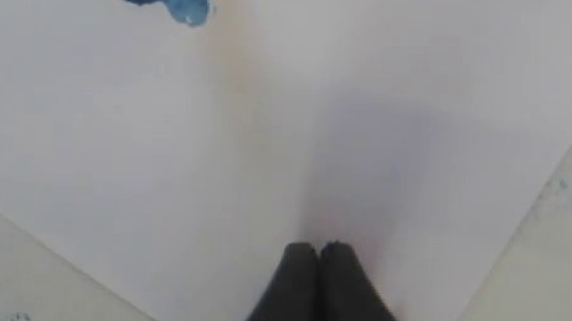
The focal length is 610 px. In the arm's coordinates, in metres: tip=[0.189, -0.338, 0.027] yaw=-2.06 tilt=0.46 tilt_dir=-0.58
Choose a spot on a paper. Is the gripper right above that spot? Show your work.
Paper: pixel (408, 47)
Where the gripper would land: (314, 280)
Error right in the picture ≈ 0.022 m
Error up in the picture ≈ 0.051 m
Picture right, in the arm's axes = (cos(yaw), sin(yaw)) = (cos(-2.06), sin(-2.06)) = (-0.470, -0.883)
Picture up, in the arm's axes = (-sin(yaw), cos(yaw)) = (0.883, -0.470)
Move = error right × picture right + error up × picture up = 0.022 × (-0.470, -0.883) + 0.051 × (0.883, -0.470) = (0.035, -0.043) m
Goal = tip + move = (0.189, -0.338) + (0.035, -0.043) = (0.224, -0.381) m
Distance to move = √(0.035² + (-0.043)²) = 0.055 m
Lined up (within 0.02 m)? 0.055 ≥ 0.02, so no
